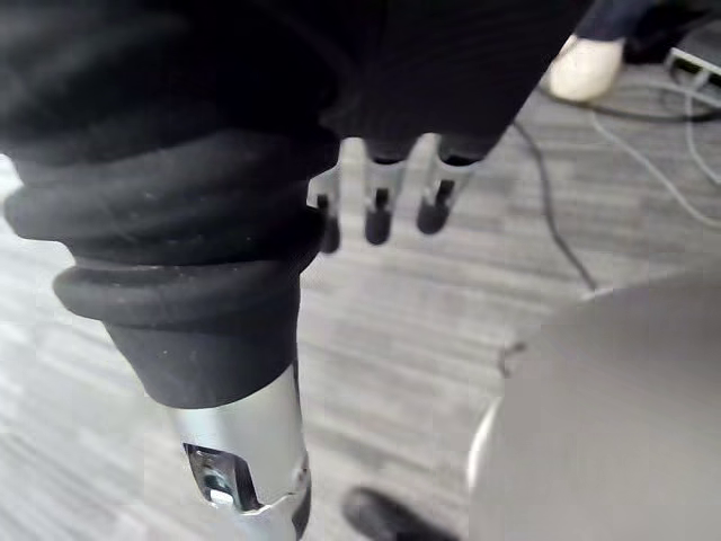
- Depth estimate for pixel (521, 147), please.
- about 0.63 metres
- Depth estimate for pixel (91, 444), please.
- about 0.74 metres
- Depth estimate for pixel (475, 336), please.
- about 0.58 metres
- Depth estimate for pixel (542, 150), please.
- about 0.62 metres
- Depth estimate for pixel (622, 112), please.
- about 0.59 metres
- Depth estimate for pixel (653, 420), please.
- about 0.14 metres
